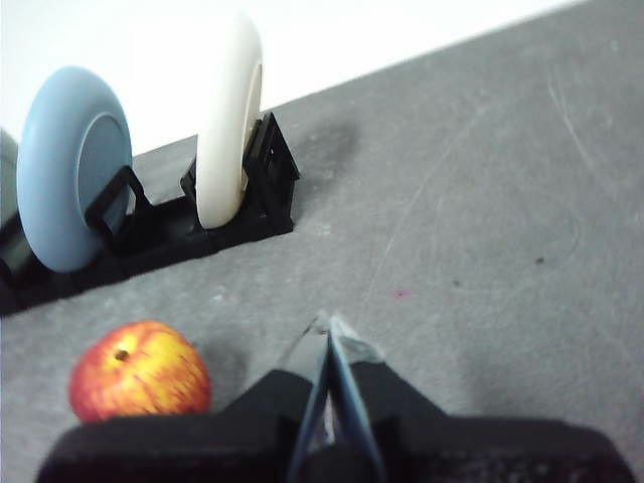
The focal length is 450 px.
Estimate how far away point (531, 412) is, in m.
0.218
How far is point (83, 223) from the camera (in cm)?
42.1
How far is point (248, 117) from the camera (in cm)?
39.1
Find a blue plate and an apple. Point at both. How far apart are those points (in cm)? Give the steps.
Blue plate: at (74, 145), depth ≈ 39.1 cm
Apple: at (142, 369), depth ≈ 24.8 cm
Offset in the image plane ≈ 19.2 cm
Depth offset = 39.1 - 24.8 = 14.3 cm
Straight-line distance = √(offset in the image plane² + depth offset²) = √(19.2² + 14.3²) = 23.9 cm
